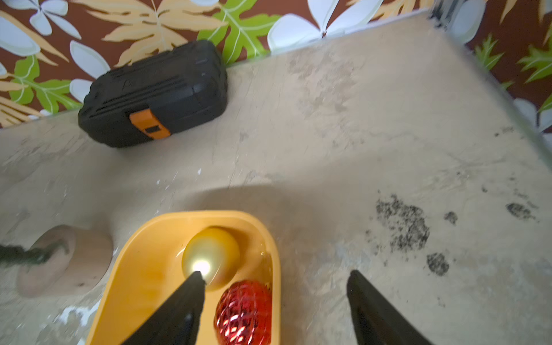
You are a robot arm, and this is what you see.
Input: Of the two sideways gaps around the wooden disc seen at (67,259), is the gap to the left border the smaller one?
Output: yes
Input: If the red ornament seen at (243,308) stays put and the wooden disc seen at (67,259) is nudged sideways toward it, is the wooden disc seen at (67,259) nudged left or right?
Output: right
